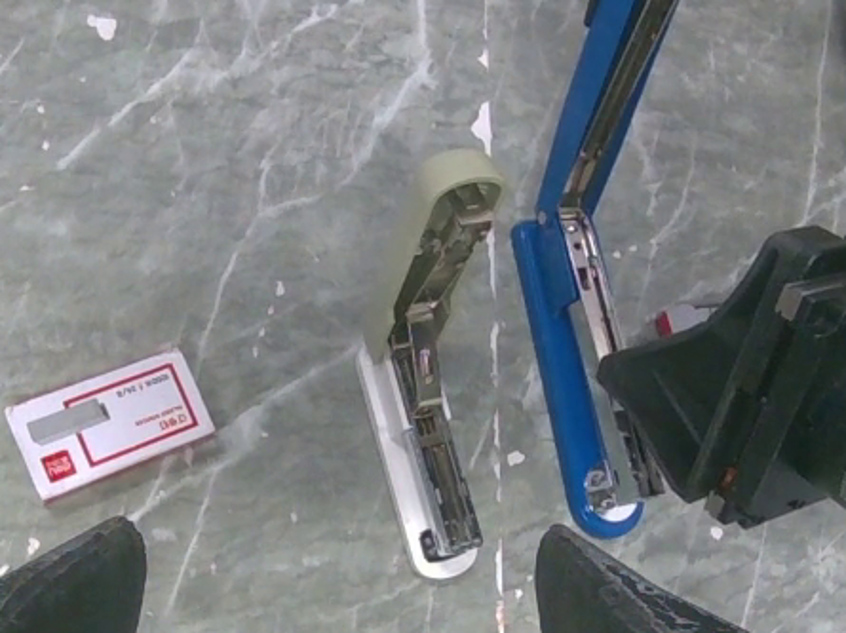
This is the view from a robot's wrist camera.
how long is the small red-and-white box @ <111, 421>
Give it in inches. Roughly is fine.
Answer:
~3 inches
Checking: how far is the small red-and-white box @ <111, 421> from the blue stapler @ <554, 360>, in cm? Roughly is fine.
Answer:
~20 centimeters
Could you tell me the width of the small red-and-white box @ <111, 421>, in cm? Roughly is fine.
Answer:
~4 centimeters
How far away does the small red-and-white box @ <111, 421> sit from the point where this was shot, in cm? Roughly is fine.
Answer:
~31 centimeters
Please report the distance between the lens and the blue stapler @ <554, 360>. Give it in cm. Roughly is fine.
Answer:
~38 centimeters
